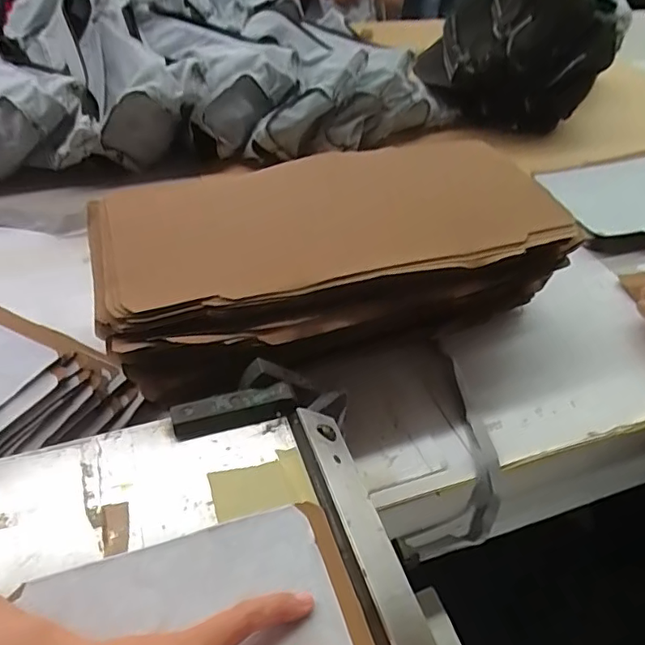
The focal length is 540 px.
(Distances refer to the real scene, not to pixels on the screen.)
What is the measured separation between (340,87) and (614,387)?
0.581 metres

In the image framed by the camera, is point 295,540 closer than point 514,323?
Yes

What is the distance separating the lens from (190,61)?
2.512 ft

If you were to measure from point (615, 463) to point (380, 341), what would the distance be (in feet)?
0.946

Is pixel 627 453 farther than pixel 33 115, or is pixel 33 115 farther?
pixel 33 115

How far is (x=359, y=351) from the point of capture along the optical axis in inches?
20.32

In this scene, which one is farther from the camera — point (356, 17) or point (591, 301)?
point (356, 17)

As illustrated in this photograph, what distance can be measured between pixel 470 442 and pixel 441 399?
53 mm

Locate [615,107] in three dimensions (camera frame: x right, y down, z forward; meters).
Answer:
(0.574, -0.421, 1.051)

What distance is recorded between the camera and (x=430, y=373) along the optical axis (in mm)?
564

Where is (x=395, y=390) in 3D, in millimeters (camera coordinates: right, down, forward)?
(74, 70, 545)

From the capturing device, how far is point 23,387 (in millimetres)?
448

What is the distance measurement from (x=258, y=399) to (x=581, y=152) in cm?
88.0

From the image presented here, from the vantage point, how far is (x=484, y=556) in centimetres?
95.8

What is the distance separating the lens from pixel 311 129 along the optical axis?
849 mm

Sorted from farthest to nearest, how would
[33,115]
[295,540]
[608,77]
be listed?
[608,77] → [33,115] → [295,540]

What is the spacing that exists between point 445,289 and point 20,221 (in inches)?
21.89

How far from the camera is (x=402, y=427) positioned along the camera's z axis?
0.511m

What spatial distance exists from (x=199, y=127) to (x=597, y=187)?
0.608 metres

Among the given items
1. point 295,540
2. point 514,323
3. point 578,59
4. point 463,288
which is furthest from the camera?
point 578,59

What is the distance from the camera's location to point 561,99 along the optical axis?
93.9 cm

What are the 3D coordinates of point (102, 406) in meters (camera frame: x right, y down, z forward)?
(-0.206, 0.078, 0.502)

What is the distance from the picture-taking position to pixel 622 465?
22.93 inches
